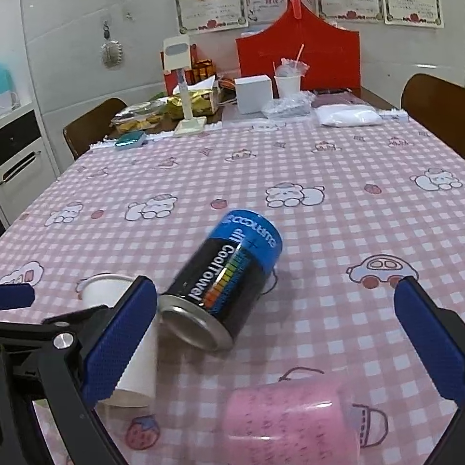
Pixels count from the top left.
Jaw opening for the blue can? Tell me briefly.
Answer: Looks like 6.1 cm.
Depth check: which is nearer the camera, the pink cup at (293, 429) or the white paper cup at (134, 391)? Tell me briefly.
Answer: The pink cup is nearer the lens.
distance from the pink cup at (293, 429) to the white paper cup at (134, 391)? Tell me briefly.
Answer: Looks like 10.2 cm.
